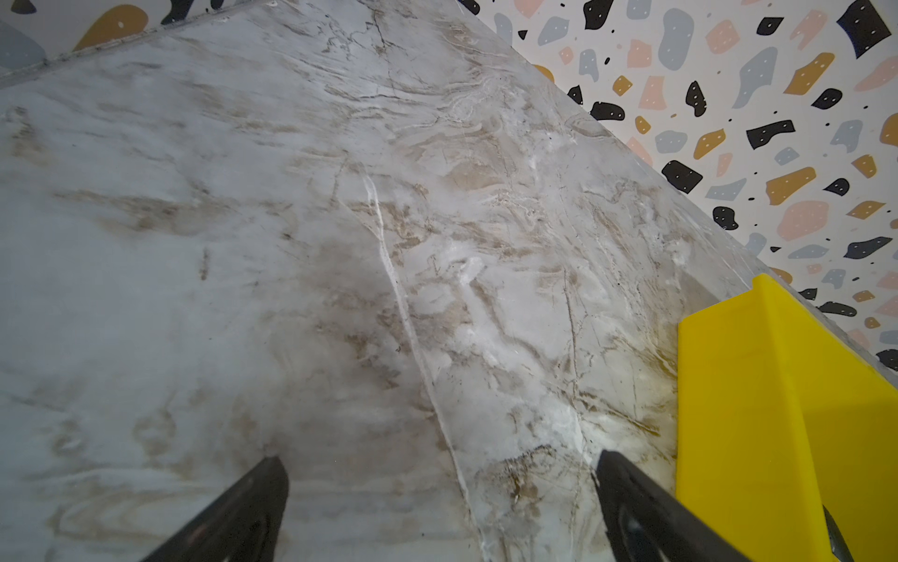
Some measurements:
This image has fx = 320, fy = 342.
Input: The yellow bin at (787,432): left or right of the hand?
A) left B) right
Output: B
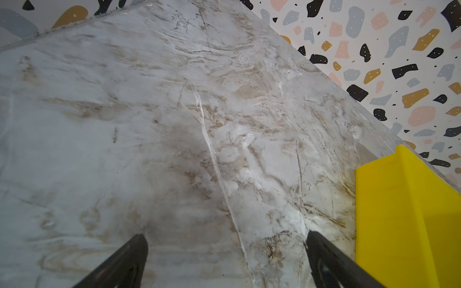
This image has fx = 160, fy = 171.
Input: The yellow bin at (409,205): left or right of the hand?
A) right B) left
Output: A
